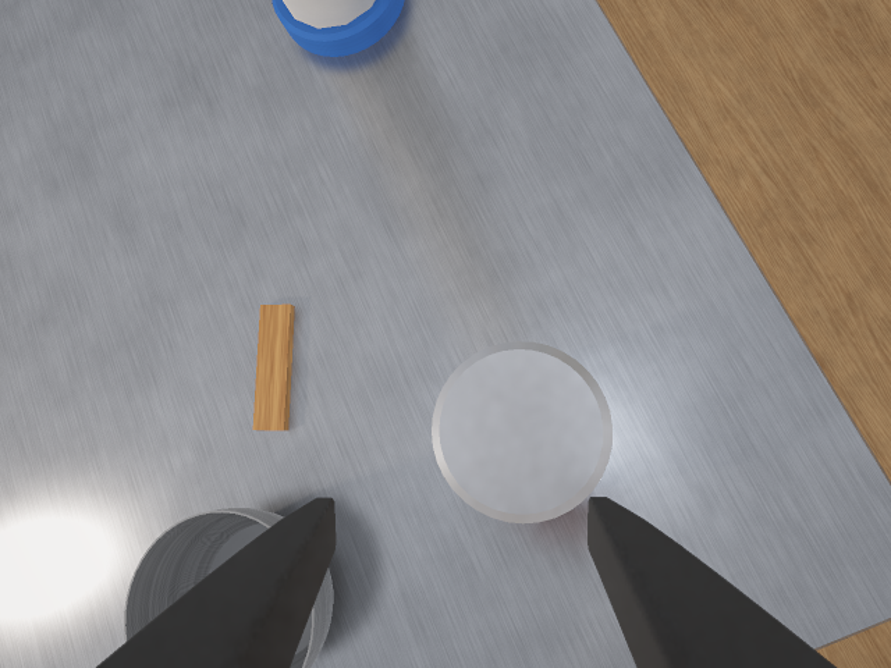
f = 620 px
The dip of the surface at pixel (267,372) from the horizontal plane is 0 deg.
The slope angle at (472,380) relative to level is 0 deg.
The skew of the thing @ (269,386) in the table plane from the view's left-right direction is 89 deg.
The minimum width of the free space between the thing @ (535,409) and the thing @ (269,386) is 0.11 m.
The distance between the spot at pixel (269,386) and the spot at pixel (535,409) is 0.20 m.
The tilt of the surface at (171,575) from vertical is 13 deg.
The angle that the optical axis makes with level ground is 76 deg.
